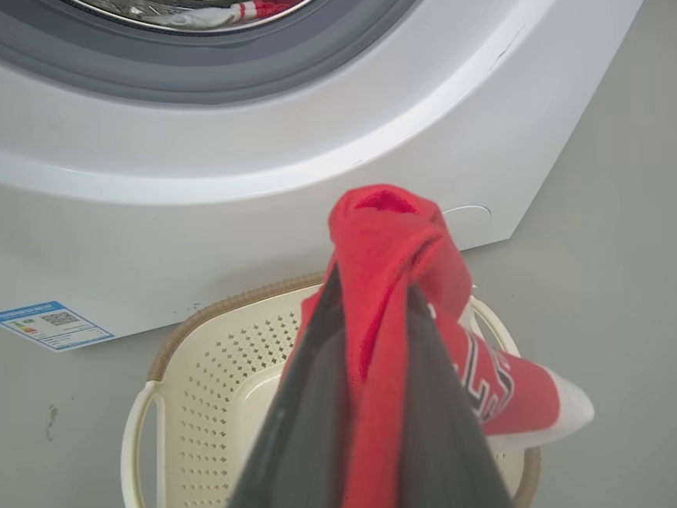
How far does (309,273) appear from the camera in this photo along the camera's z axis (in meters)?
0.451

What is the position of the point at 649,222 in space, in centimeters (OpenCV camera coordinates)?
(50.8, -5.1, 56.3)

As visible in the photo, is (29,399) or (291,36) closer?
(291,36)

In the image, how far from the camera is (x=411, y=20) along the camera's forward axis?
24.3 cm

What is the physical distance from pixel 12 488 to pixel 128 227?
1.161 ft

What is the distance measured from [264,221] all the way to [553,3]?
0.285 metres

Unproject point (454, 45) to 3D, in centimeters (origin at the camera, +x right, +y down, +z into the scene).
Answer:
(8.5, -15.4, 26.4)

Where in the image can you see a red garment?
[382, 229]

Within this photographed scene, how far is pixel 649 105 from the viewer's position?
709 mm

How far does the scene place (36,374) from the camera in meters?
0.509

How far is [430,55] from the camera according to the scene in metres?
0.268

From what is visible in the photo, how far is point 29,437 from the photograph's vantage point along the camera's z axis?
0.472 meters

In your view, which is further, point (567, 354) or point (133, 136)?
point (567, 354)

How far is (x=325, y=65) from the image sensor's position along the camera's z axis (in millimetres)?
263

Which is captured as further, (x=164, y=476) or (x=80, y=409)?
(x=80, y=409)

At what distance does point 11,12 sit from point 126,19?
3.93 inches

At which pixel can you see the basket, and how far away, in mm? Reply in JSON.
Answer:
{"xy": [196, 347], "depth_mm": 383}

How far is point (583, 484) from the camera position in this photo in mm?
400
